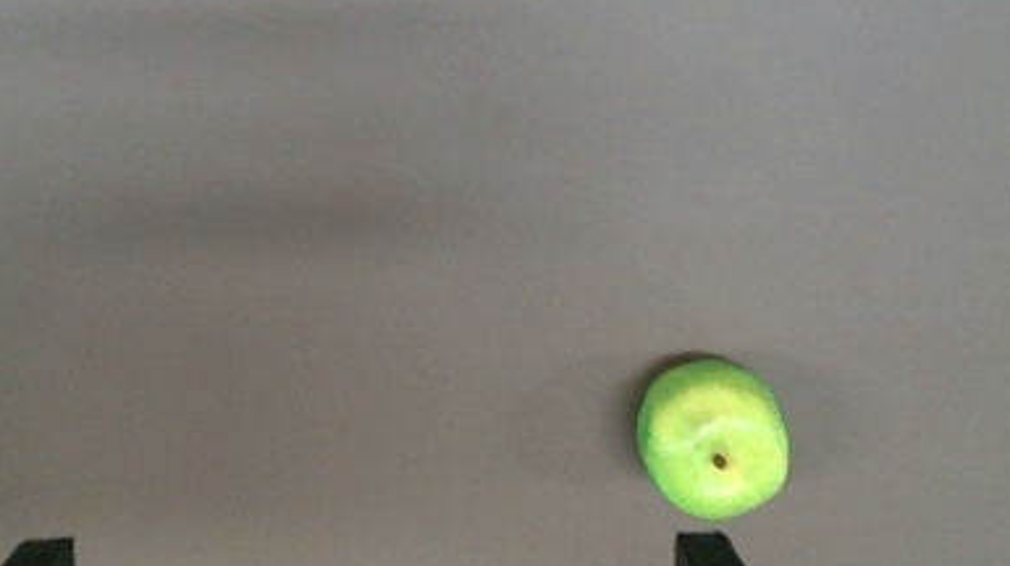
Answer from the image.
### Give your best guess for how wide the apple at 709,423 is. Use cm. A rough figure will do.
8 centimetres

### Camera-to-apple at 709,423 range in cm? A rough figure will do.
53 centimetres

